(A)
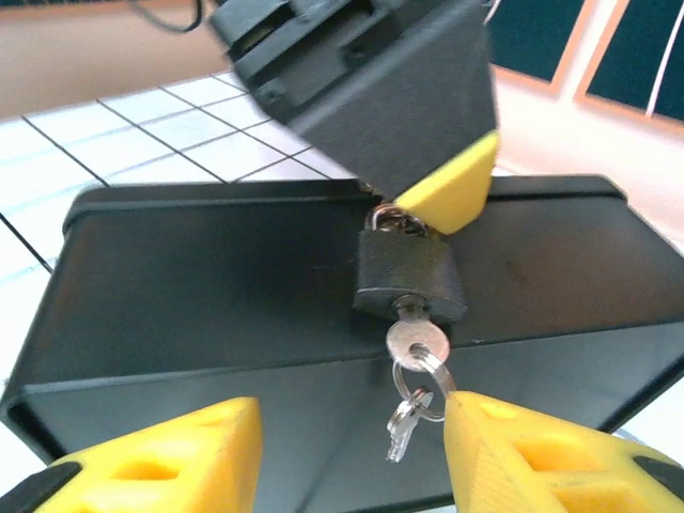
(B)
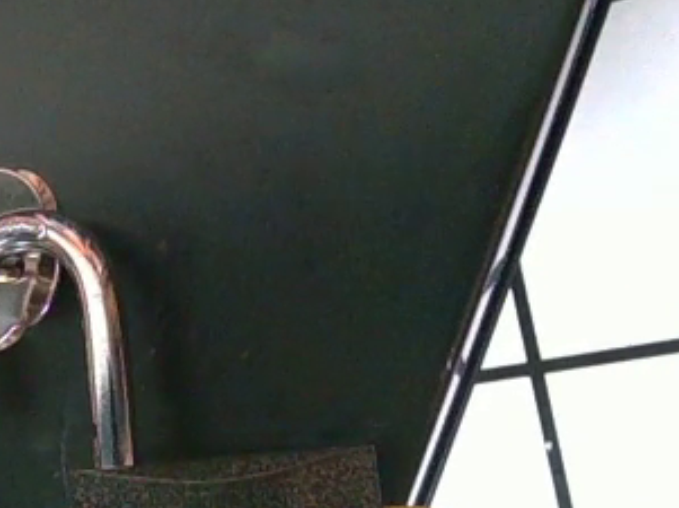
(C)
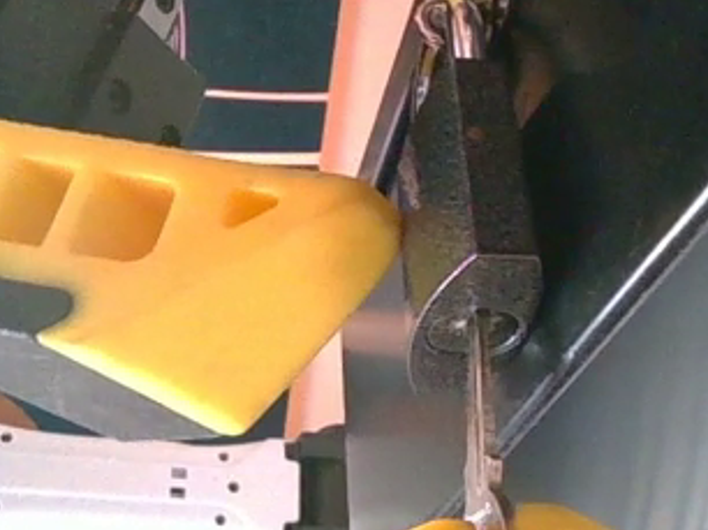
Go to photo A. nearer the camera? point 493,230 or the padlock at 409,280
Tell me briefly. the padlock at 409,280
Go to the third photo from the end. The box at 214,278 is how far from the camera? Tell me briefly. The depth is 13.3 cm.
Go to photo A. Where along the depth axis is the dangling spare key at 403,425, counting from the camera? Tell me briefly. Around 12.1 cm.
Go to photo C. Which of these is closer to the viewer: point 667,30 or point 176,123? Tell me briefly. Point 667,30, it seems.
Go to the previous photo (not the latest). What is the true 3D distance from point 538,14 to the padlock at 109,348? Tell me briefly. About 5.7 cm, straight-line.
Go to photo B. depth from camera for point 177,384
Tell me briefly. 10.0 cm.
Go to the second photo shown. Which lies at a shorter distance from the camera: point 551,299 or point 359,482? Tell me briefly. point 359,482
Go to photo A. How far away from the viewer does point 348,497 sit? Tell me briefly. That's 21.9 cm.
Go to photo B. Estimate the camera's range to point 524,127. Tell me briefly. The camera is 9.6 cm from point 524,127.
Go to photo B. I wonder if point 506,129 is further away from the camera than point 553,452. no
